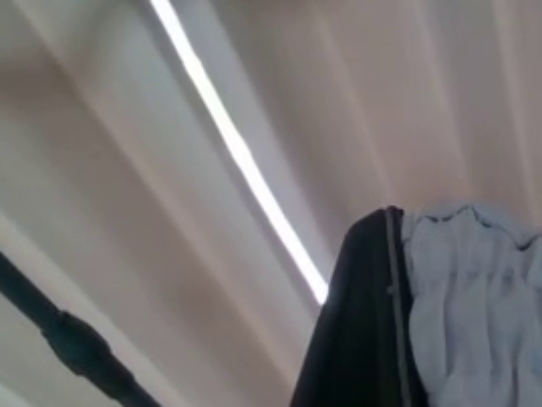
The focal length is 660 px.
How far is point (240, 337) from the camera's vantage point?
87.5cm

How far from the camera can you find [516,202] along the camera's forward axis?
0.732m

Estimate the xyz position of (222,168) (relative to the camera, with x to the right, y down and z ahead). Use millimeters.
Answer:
(-43, -33, 639)

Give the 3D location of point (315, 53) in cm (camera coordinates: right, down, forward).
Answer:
(4.1, -13.0, 58.5)

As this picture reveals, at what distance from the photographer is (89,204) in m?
0.671

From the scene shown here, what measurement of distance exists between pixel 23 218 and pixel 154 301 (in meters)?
0.189

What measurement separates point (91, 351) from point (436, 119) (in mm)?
373

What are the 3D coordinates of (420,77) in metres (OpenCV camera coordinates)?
(0.138, -0.115, 0.600)

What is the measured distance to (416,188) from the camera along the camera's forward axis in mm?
702

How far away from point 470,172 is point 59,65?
0.404 metres

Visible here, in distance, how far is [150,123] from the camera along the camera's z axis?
61.9 centimetres

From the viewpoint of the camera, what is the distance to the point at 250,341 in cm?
88.8

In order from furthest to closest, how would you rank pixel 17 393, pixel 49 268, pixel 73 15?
pixel 17 393
pixel 49 268
pixel 73 15

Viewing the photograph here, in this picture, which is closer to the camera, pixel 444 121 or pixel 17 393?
pixel 444 121

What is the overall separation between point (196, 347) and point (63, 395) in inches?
7.21

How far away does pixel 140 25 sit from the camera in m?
0.534

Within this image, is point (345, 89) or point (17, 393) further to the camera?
point (17, 393)

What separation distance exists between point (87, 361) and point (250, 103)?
9.74 inches

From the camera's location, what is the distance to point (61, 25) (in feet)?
1.819

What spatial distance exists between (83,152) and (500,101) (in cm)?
40.2

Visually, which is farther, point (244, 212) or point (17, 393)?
point (17, 393)

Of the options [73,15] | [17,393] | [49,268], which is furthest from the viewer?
[17,393]

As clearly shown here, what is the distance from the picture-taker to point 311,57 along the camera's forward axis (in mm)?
587
